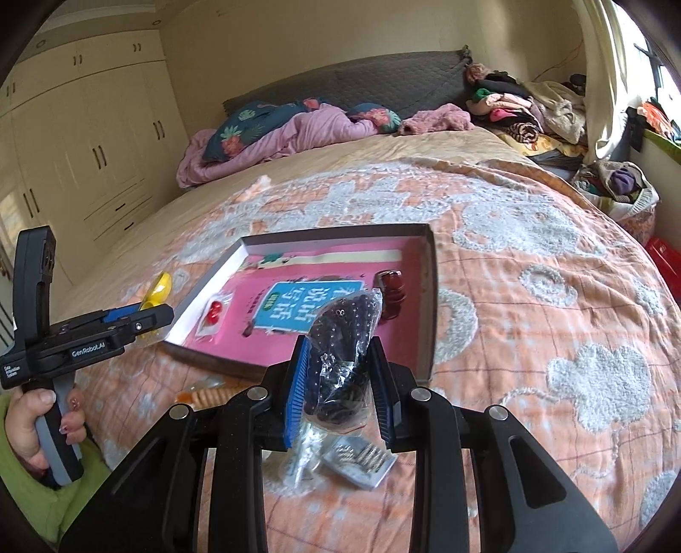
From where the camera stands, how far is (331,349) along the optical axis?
0.122 meters

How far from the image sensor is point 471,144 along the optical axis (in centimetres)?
85.2

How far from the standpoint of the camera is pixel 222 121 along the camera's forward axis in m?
2.117

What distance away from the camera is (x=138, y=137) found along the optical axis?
5.458 feet

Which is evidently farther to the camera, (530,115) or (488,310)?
(530,115)

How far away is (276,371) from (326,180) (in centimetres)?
70.1

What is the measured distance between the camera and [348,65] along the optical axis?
5.067 feet

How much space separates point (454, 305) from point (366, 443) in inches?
6.38

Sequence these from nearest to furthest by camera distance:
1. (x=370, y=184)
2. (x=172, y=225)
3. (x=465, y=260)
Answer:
(x=465, y=260)
(x=370, y=184)
(x=172, y=225)

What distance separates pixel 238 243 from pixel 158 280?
0.214 metres

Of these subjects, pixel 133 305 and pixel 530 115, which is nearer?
pixel 133 305

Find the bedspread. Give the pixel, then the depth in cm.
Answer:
(532, 298), 22.0 cm

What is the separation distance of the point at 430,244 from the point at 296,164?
0.973 m

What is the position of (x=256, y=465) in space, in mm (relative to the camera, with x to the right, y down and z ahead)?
(-19, 44, 48)

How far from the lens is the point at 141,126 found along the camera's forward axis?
65.70 inches

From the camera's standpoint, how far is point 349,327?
0.127 metres

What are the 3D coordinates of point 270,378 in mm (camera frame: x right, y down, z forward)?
(-24, 35, 85)

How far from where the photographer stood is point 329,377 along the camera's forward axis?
0.113 m
